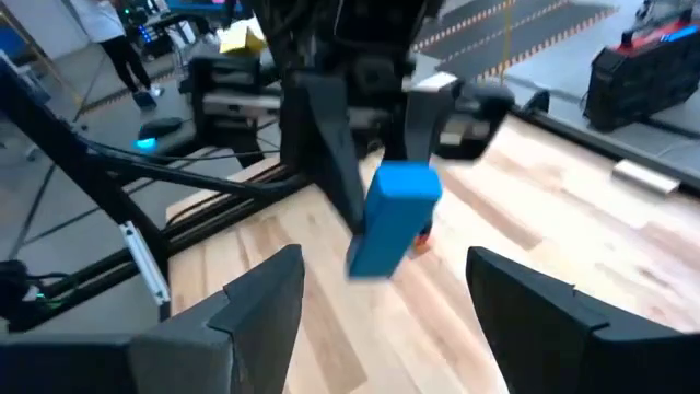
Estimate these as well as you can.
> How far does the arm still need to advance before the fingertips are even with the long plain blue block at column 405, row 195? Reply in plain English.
The along-axis distance from the fingertips to the long plain blue block at column 405, row 195 works out to 3.1 cm.
